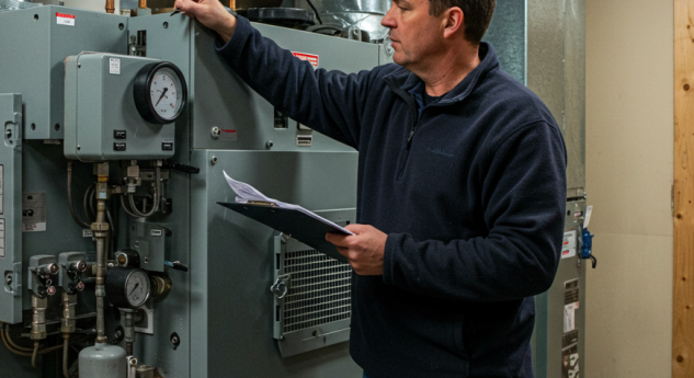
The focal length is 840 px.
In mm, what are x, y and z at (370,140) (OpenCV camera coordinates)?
(48, -104, 1799)

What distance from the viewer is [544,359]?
3.34 m

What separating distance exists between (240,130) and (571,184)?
6.42 ft

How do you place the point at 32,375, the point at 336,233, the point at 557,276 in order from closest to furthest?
the point at 336,233, the point at 32,375, the point at 557,276

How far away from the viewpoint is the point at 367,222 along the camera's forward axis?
1.79 m

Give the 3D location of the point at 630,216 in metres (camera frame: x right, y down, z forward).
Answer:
(1.29, 0.12, 3.97)

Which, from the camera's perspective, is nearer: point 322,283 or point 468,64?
point 468,64

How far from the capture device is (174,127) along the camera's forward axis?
1.80 m

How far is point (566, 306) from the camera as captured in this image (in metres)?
3.49

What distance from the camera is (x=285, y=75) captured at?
1.91 m

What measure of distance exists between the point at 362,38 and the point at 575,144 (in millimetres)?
1402

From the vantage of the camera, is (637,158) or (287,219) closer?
(287,219)

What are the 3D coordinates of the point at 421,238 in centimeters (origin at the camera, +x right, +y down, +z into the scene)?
(14, 10, 165)

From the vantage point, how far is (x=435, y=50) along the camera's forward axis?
170 centimetres

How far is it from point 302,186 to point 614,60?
94.0 inches

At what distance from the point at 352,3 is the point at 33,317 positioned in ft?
5.28

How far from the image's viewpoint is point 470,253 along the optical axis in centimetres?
154

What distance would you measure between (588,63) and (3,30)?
2957 millimetres

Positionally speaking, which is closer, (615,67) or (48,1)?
(48,1)

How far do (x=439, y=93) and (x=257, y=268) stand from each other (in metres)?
0.59

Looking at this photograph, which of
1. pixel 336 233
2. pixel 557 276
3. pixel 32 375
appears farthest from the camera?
pixel 557 276

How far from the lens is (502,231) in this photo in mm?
1537

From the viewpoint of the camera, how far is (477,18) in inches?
66.8
